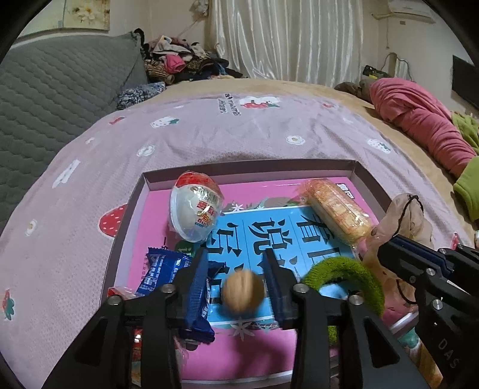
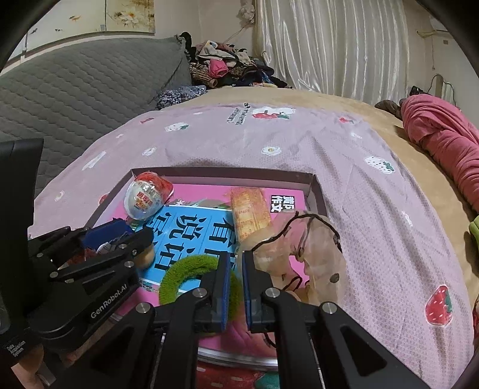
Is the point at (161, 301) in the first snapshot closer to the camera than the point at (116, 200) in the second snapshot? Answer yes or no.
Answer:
yes
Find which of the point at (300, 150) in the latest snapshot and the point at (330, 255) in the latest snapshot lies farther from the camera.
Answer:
point at (300, 150) in the latest snapshot
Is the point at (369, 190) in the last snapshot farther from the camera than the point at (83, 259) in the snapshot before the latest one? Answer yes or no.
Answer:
yes
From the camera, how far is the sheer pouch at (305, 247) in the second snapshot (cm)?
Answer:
12.5
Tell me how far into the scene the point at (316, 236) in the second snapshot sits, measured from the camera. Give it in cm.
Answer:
12.3
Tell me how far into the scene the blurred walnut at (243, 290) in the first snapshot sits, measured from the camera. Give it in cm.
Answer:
11.7
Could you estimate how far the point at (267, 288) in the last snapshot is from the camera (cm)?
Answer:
8.1
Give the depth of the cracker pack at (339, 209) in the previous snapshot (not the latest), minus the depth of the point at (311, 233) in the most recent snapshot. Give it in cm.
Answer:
4.4
